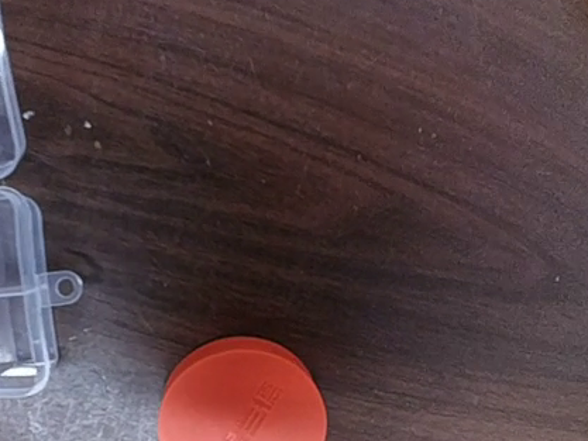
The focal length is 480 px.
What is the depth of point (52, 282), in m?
0.148
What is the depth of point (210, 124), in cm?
14.7
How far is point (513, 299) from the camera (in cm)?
15.5
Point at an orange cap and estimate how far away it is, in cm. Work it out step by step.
Location: (243, 412)
Endpoints: (160, 419), (326, 419)
Apparent size = 326 − 160 = 166 px
Physical size ≈ 5.0 cm
Depth = focal length × physical size ÷ apparent size = 480 × 5.0 ÷ 166 = 14.5 cm
